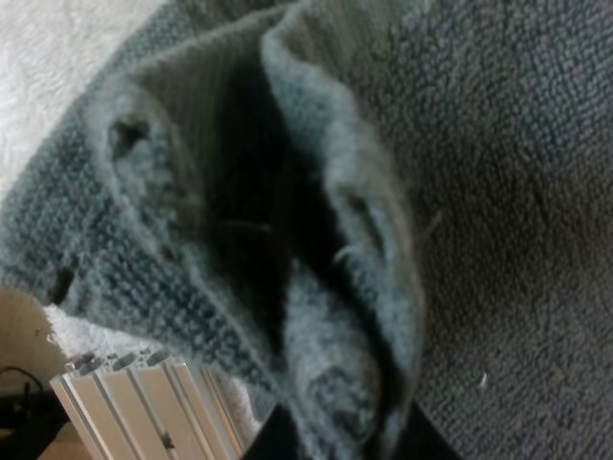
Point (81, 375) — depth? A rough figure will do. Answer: Close to 24 centimeters.
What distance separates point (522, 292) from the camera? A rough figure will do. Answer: Looks like 14 centimeters.
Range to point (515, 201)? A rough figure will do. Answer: Somewhere near 14 centimeters.
